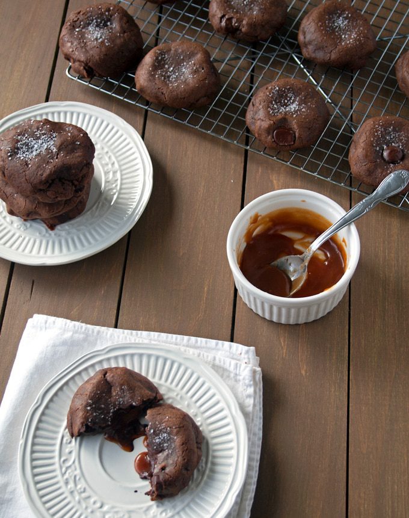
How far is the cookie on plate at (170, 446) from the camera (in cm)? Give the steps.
Edge pixels: (167, 403), (167, 498)
Physical span ≈ 6.3 cm
Span in the image = 498 − 403 = 95 px
Focal length ≈ 1060 px
Distance from the camera = focal length × physical span / span in the image = 1060 × 6.3 / 95 = 70.3 cm
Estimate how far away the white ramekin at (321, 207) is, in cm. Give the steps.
Edge pixels: (293, 188), (293, 325)
Physical span ≈ 9.8 cm
Span in the image = 325 − 188 = 137 px
Distance from the camera = focal length × physical span / span in the image = 1060 × 9.8 / 137 = 75.8 cm
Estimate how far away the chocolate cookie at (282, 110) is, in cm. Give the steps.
Edge pixels: (245, 114), (329, 114)
Physical span ≈ 6.5 cm
Span in the image = 329 − 245 = 84 px
Distance from the camera = focal length × physical span / span in the image = 1060 × 6.5 / 84 = 82.0 cm
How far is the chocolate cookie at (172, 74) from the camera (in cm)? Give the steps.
Edge pixels: (134, 77), (220, 77)
Physical span ≈ 6.8 cm
Span in the image = 220 − 134 = 86 px
Distance from the camera = focal length × physical span / span in the image = 1060 × 6.8 / 86 = 83.8 cm
